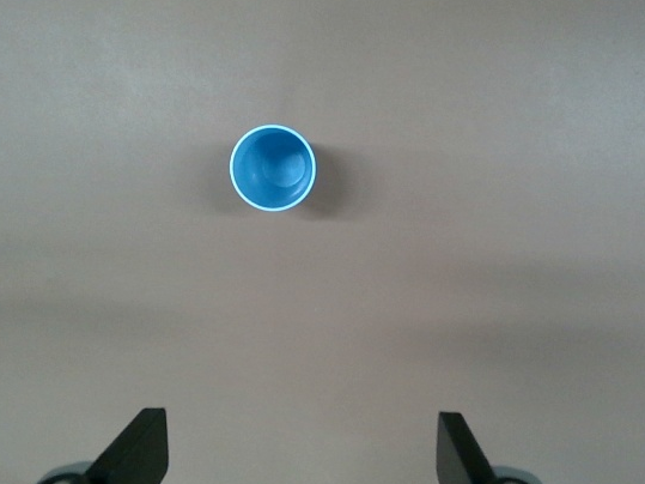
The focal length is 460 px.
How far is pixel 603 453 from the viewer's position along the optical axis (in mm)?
574

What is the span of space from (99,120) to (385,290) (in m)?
0.381

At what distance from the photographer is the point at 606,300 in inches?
21.16

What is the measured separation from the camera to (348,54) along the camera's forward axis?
0.504 metres

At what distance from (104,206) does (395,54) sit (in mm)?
374

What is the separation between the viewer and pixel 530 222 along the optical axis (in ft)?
1.725

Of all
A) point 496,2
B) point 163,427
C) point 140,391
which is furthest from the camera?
point 140,391

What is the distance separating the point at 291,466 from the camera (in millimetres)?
601

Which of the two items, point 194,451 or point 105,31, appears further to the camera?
point 194,451

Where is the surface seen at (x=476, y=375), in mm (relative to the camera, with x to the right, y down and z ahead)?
(192, 166, 563)

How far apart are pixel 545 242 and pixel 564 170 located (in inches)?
3.30

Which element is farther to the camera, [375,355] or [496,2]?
[375,355]

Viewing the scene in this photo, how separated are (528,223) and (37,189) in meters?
0.573

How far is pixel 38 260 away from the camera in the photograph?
566 mm

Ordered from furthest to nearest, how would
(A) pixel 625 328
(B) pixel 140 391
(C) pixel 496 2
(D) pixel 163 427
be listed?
(B) pixel 140 391 → (A) pixel 625 328 → (C) pixel 496 2 → (D) pixel 163 427

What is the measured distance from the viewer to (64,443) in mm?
612

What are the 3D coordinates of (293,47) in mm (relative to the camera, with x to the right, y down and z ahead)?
(-31, -211, 506)

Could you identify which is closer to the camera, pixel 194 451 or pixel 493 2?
pixel 493 2

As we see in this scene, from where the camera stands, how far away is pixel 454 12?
49.0 centimetres

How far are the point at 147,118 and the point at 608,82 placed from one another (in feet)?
1.672

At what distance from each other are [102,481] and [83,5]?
0.545 meters

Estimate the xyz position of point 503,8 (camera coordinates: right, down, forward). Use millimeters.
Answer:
(192, -247, 487)

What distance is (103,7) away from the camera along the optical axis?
0.508 m
